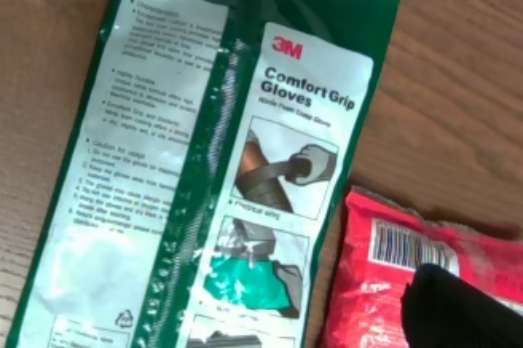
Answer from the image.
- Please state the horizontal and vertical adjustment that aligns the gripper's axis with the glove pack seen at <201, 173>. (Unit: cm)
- right 0.7 cm, then down 5.9 cm
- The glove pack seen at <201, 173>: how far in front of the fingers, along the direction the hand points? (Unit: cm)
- 13.1 cm
